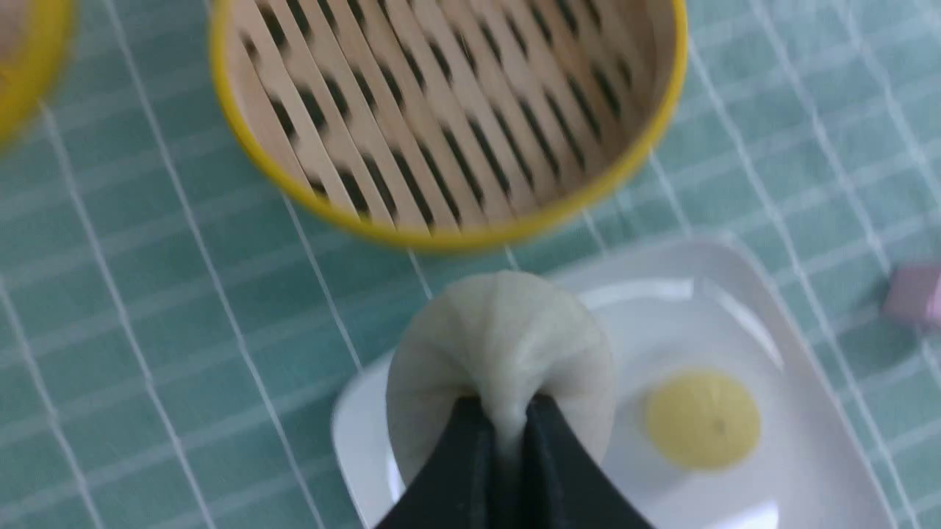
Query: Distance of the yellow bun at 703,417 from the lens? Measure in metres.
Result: 0.309 metres.
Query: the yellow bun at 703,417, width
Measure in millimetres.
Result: 55 millimetres.
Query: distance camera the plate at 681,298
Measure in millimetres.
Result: 352 millimetres.
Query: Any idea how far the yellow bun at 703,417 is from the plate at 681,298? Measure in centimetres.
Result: 6.9 centimetres.
